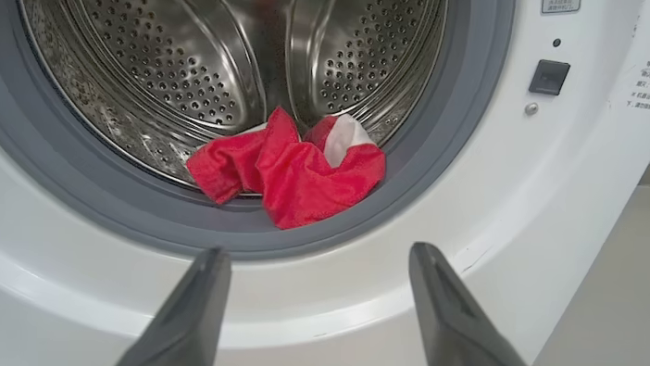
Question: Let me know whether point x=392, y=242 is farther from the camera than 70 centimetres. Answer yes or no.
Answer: No

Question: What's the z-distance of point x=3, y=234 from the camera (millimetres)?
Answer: About 308 millimetres.

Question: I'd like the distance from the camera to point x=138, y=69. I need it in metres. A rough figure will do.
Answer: Close to 0.62 metres.

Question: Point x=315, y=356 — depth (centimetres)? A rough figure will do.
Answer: 38 centimetres.

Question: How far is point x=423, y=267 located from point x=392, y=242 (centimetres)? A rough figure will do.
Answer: Around 26 centimetres, point to point.

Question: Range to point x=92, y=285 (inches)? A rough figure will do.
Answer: It's 13 inches away.

